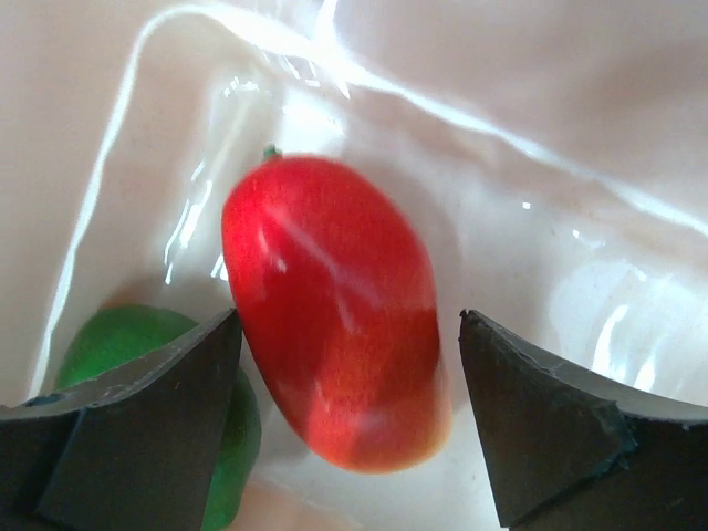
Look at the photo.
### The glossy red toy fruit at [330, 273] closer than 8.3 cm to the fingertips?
yep

